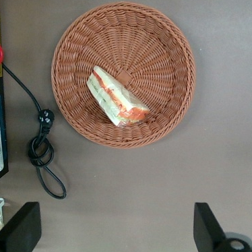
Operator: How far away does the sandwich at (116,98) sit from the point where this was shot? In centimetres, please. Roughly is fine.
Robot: 49
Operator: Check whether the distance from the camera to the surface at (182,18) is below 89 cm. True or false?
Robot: True
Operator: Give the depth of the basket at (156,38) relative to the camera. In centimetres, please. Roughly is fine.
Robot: 54
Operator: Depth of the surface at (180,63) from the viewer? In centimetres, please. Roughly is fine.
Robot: 53
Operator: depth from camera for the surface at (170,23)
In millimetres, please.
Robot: 494
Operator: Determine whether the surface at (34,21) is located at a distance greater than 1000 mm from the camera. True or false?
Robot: False
